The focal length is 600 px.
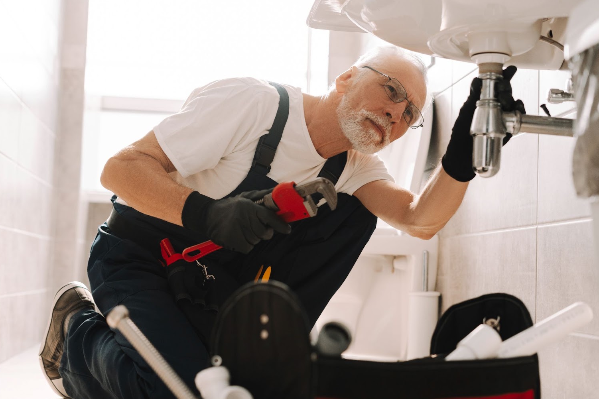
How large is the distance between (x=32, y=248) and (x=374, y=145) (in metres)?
1.57

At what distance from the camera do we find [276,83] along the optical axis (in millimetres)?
1378

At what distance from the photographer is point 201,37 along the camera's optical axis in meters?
2.91

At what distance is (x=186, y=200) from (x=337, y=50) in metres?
2.12

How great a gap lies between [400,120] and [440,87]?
77 centimetres

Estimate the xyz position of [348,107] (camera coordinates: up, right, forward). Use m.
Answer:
(0.20, 0.11, 1.32)

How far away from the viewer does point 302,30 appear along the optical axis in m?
3.08

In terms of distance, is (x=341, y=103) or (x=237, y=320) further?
(x=341, y=103)

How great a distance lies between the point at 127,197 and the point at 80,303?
12.8 inches

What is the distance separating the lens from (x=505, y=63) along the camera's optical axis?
0.97 meters

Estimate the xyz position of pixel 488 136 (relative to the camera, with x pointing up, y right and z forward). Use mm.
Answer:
(91, 273, 871)

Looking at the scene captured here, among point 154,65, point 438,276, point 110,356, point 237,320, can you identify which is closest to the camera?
point 237,320

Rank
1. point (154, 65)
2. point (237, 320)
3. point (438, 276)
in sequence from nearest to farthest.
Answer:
point (237, 320)
point (438, 276)
point (154, 65)

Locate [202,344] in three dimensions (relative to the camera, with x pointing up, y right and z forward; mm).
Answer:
(-276, -184, 1145)

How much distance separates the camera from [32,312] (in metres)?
2.36

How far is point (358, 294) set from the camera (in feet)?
6.83

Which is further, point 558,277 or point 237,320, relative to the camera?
point 558,277

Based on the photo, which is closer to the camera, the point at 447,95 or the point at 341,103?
the point at 341,103

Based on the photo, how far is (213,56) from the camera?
293 cm

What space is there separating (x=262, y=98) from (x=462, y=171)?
449mm

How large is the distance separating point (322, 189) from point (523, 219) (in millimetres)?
653

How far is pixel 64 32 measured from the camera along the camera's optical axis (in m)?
2.79

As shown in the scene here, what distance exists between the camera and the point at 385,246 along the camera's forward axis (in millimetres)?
1865
